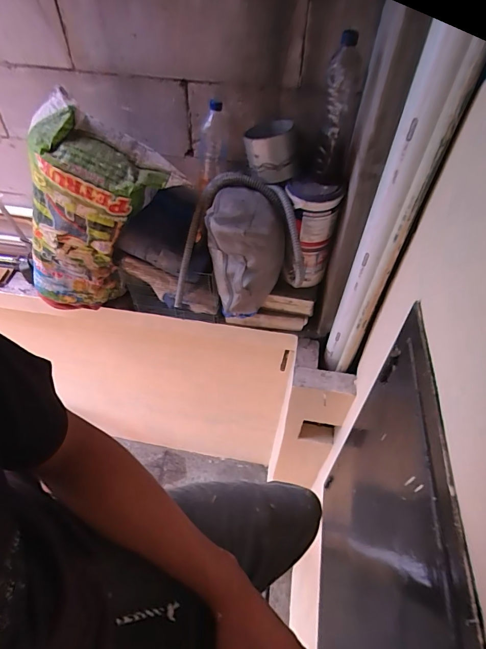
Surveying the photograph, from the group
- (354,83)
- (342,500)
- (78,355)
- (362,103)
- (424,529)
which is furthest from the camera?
(424,529)

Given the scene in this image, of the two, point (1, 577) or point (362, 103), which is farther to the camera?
point (362, 103)

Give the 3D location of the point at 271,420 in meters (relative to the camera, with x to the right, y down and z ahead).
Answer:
(0.152, 0.515, 1.989)

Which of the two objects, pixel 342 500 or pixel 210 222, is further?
pixel 342 500

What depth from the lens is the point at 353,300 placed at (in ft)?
3.442

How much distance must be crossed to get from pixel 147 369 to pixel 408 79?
1592mm

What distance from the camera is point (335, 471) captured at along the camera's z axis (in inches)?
54.22

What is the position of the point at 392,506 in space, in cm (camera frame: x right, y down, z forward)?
(90.4, 109.5, 224.0)

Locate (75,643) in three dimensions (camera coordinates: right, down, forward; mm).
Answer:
(-134, 255, 297)

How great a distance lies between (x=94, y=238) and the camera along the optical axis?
1005 millimetres

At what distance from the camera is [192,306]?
128.2 centimetres

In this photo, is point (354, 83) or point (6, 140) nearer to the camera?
point (354, 83)

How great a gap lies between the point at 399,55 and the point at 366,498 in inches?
92.61

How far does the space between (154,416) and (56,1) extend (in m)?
1.836

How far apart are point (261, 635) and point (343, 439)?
926mm

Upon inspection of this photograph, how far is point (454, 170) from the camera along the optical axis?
0.681 metres

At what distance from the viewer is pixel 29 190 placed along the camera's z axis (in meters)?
1.313

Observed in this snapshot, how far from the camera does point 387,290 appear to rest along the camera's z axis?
949mm

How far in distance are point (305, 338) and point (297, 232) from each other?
1.389 ft

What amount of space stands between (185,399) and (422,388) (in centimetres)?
158.8

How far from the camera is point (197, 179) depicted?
1.007 metres

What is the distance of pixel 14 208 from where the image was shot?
1322 mm

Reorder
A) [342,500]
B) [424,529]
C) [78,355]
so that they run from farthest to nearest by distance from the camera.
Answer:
1. [424,529]
2. [78,355]
3. [342,500]
